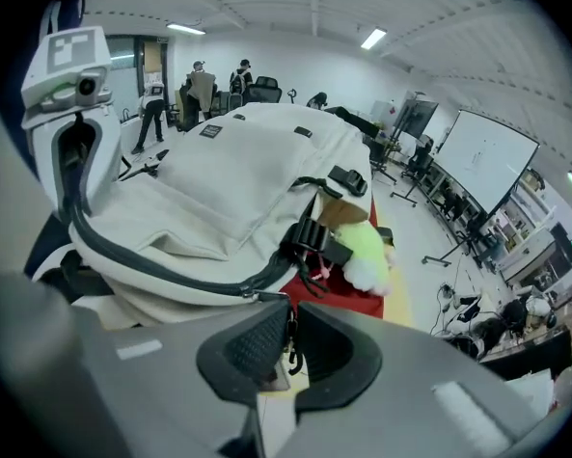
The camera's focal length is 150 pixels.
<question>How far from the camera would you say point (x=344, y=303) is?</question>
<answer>15.9 centimetres</answer>
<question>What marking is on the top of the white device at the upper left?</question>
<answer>It has a blocky, square pattern in grey and white, like a printed marker.</answer>
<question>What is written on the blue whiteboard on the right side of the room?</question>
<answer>The board is white, and it looks blank.</answer>
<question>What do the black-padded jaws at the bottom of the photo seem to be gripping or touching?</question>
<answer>A zipper pull on the bag.</answer>
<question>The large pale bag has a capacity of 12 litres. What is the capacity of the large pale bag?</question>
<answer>12 litres</answer>
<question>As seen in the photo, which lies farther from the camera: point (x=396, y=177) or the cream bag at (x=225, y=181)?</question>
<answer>Point (x=396, y=177)</answer>
